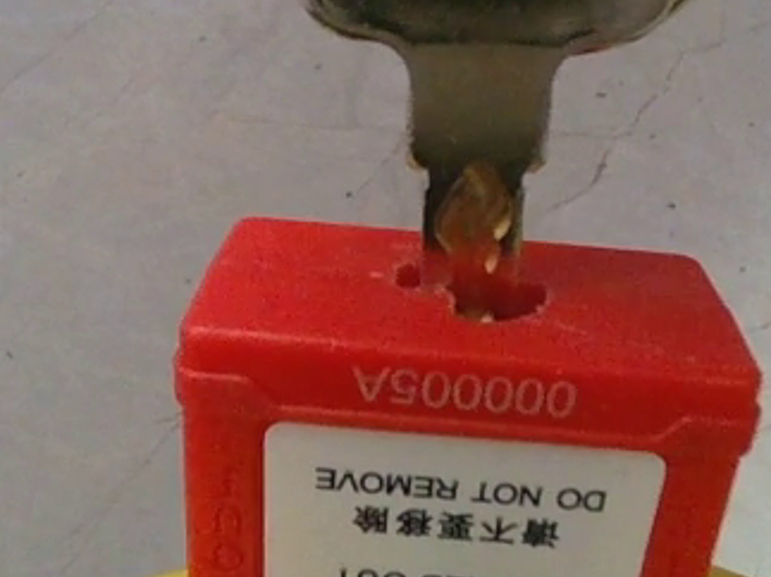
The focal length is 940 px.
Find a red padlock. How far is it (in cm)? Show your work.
Location: (459, 516)
Endpoints: (189, 503), (709, 549)
Span in pixels = sqrt((709 - 189)**2 + (549 - 503)**2) = 522 px
Actual span ~ 3.5 cm
Distance from the camera = focal length * actual span / span in pixels = 940 * 3.5 / 522 = 6.3 cm
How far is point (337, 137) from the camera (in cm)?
26.6
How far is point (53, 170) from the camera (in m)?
0.271
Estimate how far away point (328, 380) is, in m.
0.058
